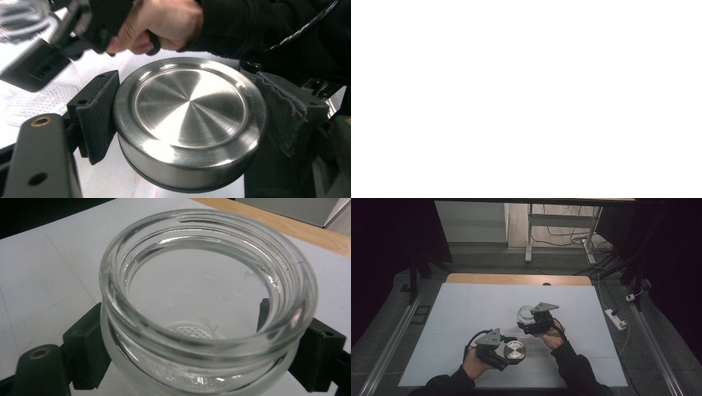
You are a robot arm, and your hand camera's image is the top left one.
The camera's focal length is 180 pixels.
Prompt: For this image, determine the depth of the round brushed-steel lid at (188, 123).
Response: 0.082 m

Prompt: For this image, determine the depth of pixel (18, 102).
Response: 0.229 m

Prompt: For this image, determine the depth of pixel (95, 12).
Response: 0.111 m

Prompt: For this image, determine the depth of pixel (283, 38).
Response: 0.250 m

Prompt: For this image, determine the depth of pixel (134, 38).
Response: 0.155 m

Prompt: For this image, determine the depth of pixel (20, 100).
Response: 0.232 m

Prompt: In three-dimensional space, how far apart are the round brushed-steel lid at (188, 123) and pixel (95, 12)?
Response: 0.091 m

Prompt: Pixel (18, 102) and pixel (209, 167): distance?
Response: 0.269 m

